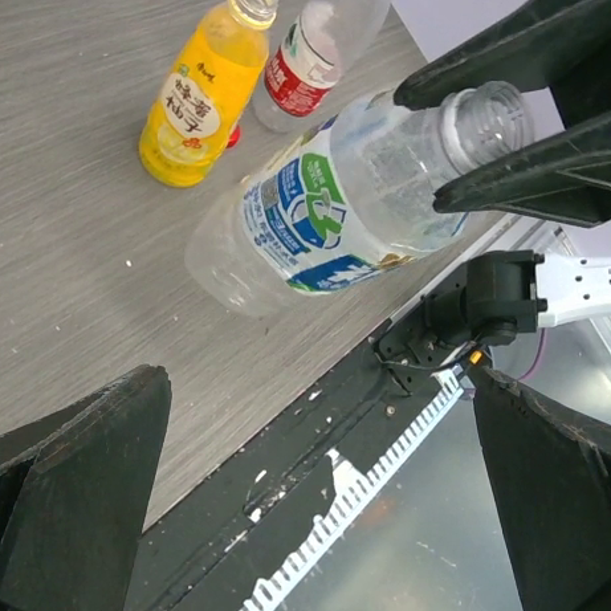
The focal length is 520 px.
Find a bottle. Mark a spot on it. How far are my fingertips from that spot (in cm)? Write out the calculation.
Where the fingertips would meet: at (322, 382), depth ≈ 14.9 cm
Bottle: at (207, 89), depth ≈ 37.0 cm
Forward = object depth - fingertip depth = 37.0 - 14.9 = 22.1 cm
Right of the fingertips ≈ -8.7 cm
Down from the fingertips ≈ -18.2 cm
Straight-line distance = √(forward² + right² + down²) = √(22.1² + (-8.7)² + (-18.2)²) = 29.9 cm
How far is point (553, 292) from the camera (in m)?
0.480
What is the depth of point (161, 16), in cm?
52.7
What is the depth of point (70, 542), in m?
0.093
